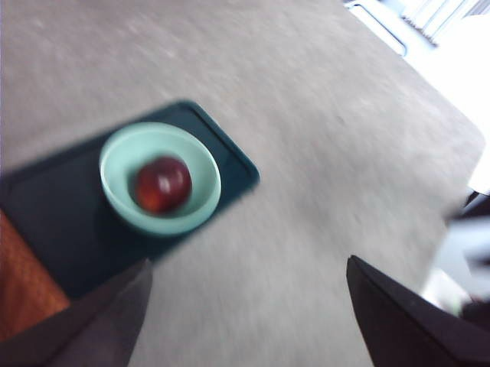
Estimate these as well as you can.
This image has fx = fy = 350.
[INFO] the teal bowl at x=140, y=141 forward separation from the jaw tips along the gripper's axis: 27.8 centimeters
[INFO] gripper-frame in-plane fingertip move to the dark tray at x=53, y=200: left 20.4 centimeters; down 7.2 centimeters
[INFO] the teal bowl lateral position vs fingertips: left 12.5 centimeters
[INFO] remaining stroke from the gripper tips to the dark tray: 22.7 centimeters
